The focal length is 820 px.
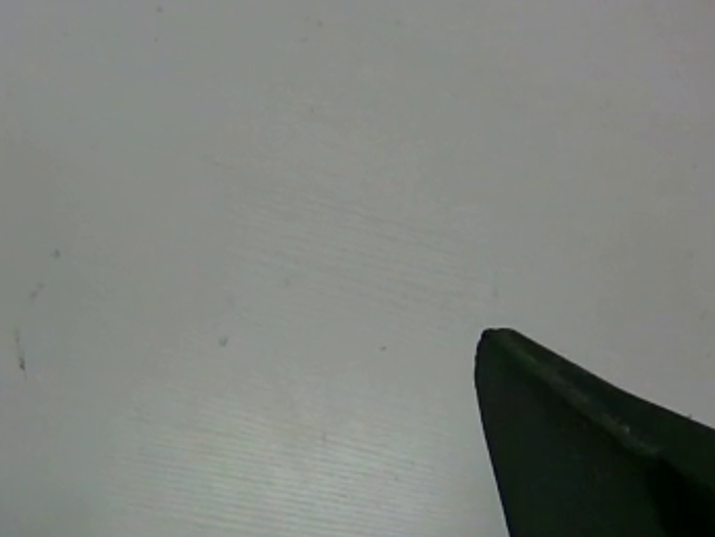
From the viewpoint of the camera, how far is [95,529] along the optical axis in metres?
0.35

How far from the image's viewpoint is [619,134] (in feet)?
1.74

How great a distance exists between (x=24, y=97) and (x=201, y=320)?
0.475ft

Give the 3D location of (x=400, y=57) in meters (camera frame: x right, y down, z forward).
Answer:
(0.024, -0.125, 0.487)

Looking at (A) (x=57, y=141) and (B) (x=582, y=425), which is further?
(A) (x=57, y=141)

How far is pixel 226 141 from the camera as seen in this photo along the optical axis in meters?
0.43

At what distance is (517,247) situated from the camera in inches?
18.80

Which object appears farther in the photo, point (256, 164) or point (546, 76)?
point (546, 76)

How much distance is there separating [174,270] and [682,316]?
0.30 meters

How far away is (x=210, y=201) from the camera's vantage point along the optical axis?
0.42m

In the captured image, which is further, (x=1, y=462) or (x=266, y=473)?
(x=266, y=473)

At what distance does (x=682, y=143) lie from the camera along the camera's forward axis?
1.801 ft

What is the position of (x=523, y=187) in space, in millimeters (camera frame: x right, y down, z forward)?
(96, -48, 492)

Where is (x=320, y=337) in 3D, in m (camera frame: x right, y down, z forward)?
(-0.019, 0.035, 0.417)

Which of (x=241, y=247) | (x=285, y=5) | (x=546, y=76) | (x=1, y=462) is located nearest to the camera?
(x=1, y=462)

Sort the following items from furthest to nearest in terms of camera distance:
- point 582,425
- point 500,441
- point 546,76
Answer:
1. point 546,76
2. point 500,441
3. point 582,425

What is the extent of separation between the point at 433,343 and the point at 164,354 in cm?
14.3

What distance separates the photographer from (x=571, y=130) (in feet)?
1.70

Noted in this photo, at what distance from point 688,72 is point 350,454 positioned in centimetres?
35.7

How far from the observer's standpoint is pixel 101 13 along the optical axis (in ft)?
1.39

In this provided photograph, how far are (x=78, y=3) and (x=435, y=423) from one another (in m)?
0.29

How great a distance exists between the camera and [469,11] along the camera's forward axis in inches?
20.35
